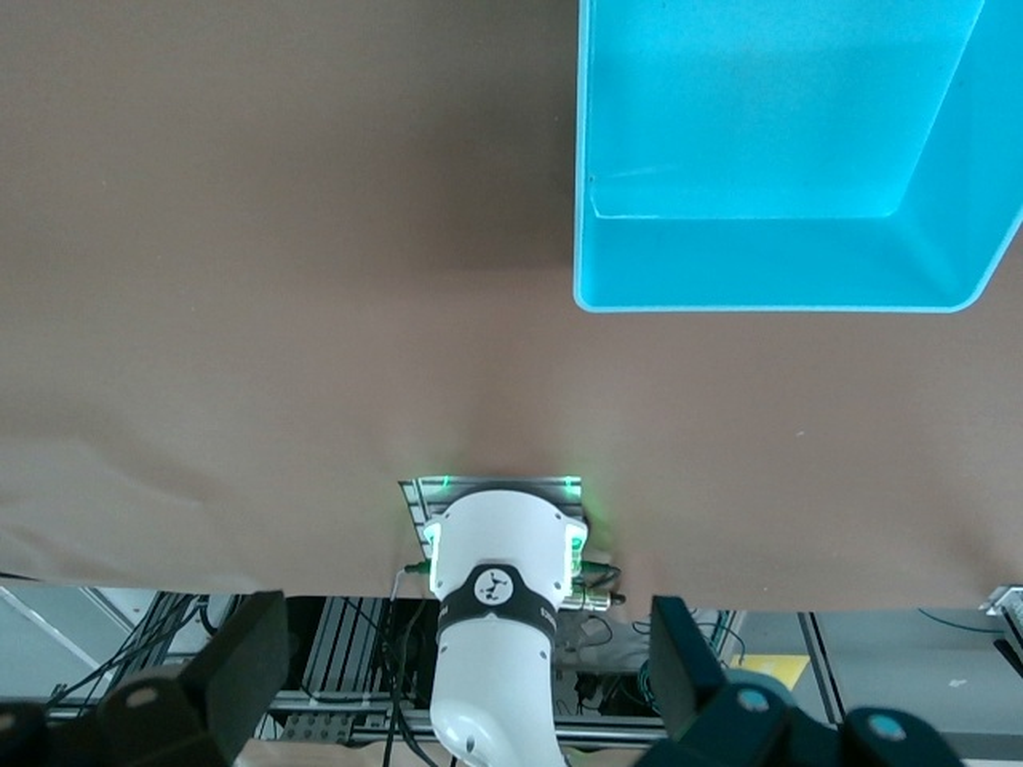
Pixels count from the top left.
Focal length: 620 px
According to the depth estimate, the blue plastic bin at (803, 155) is 412 mm from the camera.
